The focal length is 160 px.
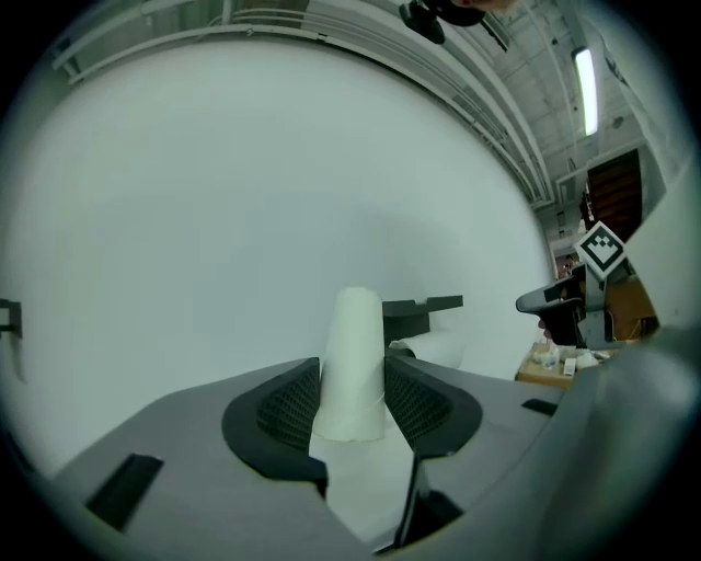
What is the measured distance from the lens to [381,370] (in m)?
0.111

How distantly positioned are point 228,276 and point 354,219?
0.247 metres

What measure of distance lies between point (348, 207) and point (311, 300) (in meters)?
0.197

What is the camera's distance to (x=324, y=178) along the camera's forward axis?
31.0cm

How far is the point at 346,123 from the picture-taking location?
0.374 m

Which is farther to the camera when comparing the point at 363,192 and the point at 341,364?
the point at 363,192

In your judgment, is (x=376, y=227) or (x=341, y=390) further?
(x=376, y=227)

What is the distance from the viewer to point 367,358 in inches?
4.36

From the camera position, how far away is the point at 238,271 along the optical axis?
0.745ft

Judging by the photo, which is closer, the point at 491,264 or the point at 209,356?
the point at 209,356

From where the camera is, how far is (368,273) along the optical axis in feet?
1.028

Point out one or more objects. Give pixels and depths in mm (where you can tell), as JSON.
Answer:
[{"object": "holder", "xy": [422, 316]}, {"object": "tube", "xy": [355, 340], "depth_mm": 115}]

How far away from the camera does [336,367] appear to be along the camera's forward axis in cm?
10.9

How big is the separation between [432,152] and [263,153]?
618mm

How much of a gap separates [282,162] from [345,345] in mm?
355

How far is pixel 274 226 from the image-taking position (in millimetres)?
258

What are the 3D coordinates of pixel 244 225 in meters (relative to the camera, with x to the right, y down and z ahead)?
(-0.177, -0.086, 0.239)

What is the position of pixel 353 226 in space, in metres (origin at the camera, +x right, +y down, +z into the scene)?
(0.003, -0.099, 0.315)
